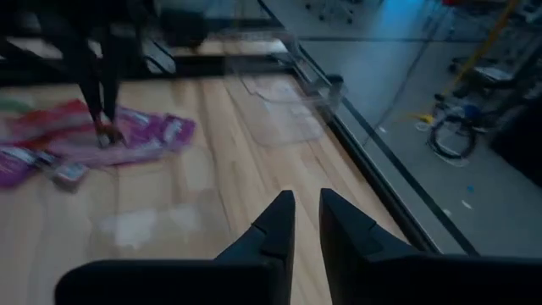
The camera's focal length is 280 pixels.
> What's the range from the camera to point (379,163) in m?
roughly 1.72 m
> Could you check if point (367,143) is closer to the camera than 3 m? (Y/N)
Y
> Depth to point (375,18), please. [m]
roughly 3.68 m
